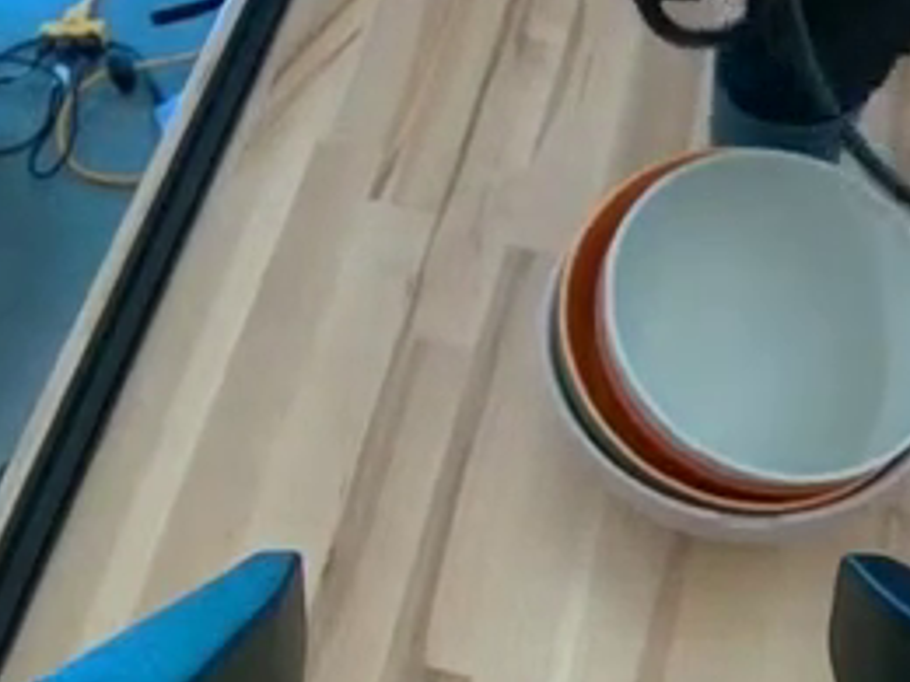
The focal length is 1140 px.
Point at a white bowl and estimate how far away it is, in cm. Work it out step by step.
Location: (778, 302)
Edge pixels: (648, 191), (908, 451)
Size in the image = √((908 − 648)² + (451 − 191)²) = 368 px
True size ≈ 15.5 cm
Distance = focal length × true size ÷ size in the image = 1140 × 15.5 ÷ 368 = 48.0 cm
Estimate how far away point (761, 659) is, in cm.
54.0
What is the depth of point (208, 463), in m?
0.607
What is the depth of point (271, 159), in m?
0.700
